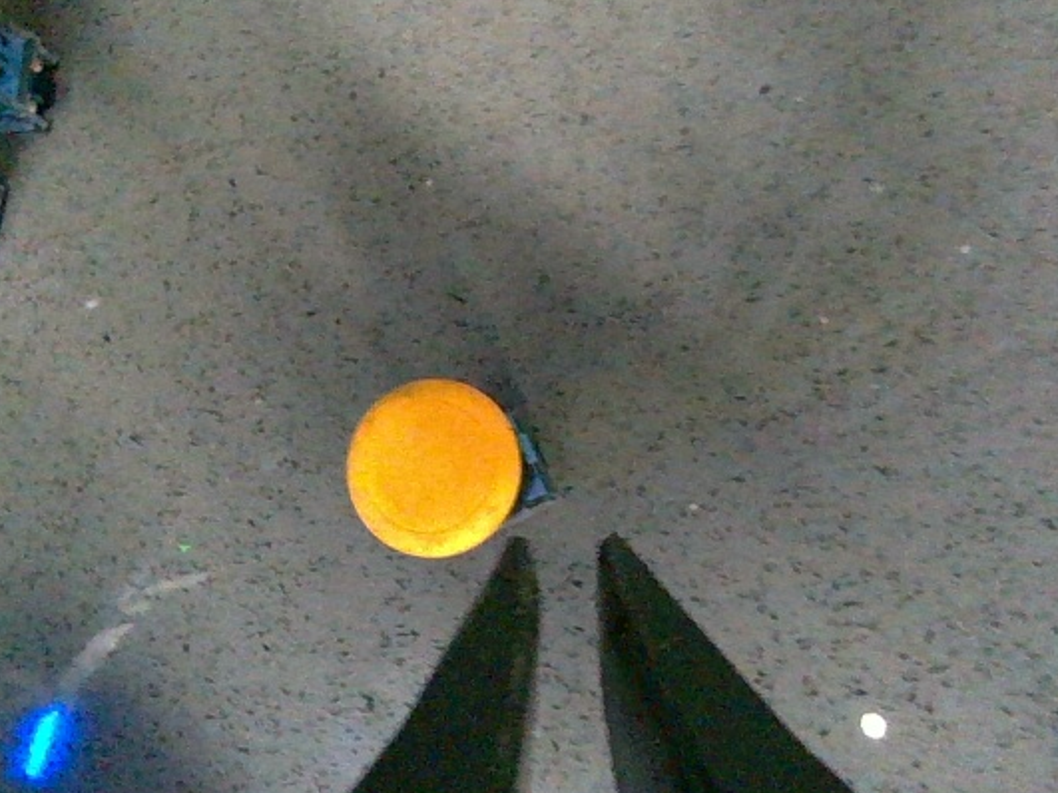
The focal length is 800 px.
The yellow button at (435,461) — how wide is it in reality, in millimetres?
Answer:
Approximately 37 millimetres.
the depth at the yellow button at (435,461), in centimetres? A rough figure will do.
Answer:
It's roughly 17 centimetres from the lens.
